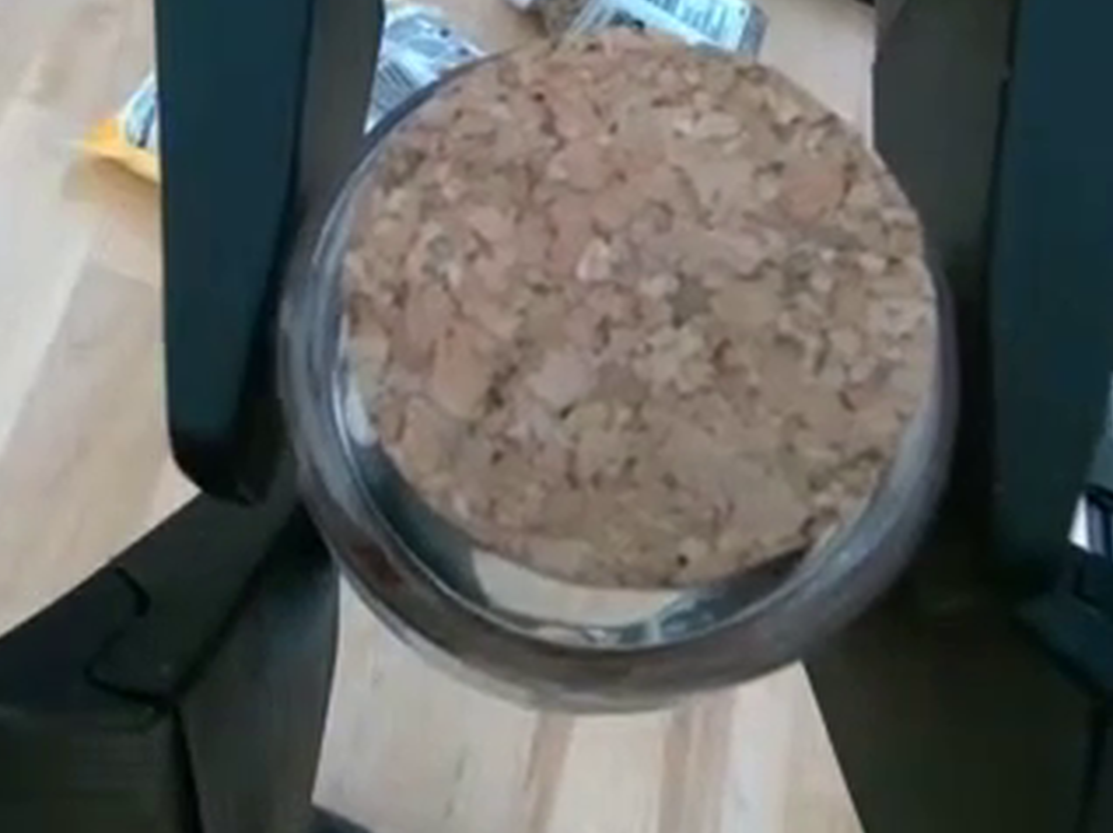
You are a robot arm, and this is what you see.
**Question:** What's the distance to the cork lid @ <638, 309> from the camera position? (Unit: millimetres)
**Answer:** 58 mm

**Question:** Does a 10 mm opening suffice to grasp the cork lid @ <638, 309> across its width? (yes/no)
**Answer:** no

